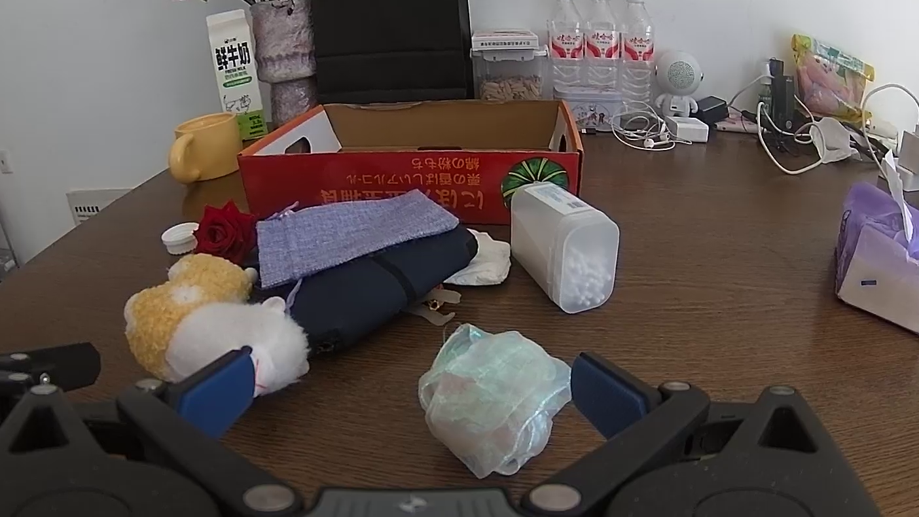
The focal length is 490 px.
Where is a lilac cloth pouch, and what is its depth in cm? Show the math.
Position in the image: (347, 232)
Opposite edges: (257, 255), (430, 199)
Apparent span = sqrt((430 - 257)^2 + (255 - 199)^2) = 182 px
True span: about 14.2 cm
Distance from the camera = focal length * true span / apparent span = 490 * 14.2 / 182 = 38.2 cm
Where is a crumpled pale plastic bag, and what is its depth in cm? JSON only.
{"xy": [493, 410], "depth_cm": 18.8}
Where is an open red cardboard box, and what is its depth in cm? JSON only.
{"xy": [414, 174], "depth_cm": 42.8}
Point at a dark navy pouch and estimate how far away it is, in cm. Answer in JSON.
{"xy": [374, 284], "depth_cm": 30.4}
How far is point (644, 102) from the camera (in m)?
0.742
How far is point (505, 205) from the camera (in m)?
0.424
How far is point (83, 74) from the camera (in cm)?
102.3
